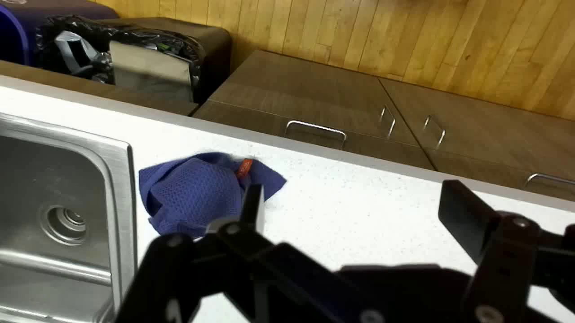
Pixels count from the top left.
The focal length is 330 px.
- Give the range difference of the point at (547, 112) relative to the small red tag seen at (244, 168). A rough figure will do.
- 723 millimeters
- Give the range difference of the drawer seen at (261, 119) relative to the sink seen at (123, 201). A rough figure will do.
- 82 millimeters
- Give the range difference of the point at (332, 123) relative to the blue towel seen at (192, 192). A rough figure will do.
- 240 millimeters
